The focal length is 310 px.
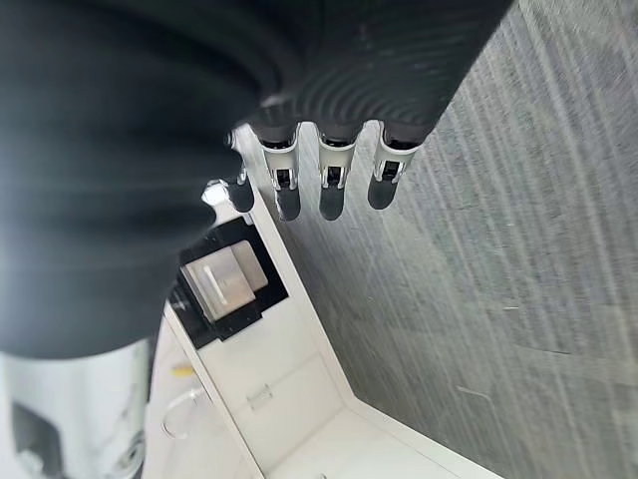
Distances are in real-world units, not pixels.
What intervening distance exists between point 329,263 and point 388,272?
0.414 metres

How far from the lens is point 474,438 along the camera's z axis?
3.970 feet

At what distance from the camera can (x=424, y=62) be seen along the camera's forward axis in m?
0.073

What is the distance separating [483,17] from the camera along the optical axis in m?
0.065

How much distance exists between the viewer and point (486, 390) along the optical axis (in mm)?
1034

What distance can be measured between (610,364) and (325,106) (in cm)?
93.7

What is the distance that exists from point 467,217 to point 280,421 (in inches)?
61.55

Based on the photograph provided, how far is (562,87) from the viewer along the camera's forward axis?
55.4 cm

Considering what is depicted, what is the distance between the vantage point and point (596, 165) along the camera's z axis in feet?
1.843

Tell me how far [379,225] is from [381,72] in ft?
3.545

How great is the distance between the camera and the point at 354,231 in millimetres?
1268

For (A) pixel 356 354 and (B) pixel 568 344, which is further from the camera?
(A) pixel 356 354

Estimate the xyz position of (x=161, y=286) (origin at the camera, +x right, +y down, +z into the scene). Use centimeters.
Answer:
(-3.2, 0.7, 6.9)

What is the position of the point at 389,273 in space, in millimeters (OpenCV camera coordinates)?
(324, 71, 1199)

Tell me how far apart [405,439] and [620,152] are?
1.492 meters

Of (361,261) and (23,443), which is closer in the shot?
(23,443)

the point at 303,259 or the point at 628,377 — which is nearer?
the point at 628,377

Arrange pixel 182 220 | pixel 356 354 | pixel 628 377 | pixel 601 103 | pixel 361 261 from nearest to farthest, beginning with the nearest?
pixel 182 220 → pixel 601 103 → pixel 628 377 → pixel 361 261 → pixel 356 354

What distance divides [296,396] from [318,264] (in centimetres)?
82.8

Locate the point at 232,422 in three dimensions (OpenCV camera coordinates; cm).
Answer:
(-38.5, 89.6, 168.5)

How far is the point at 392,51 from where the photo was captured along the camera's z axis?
0.068 metres

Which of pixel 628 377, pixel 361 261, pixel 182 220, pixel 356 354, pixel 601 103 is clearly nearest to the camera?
pixel 182 220

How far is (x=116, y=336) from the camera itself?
65 mm
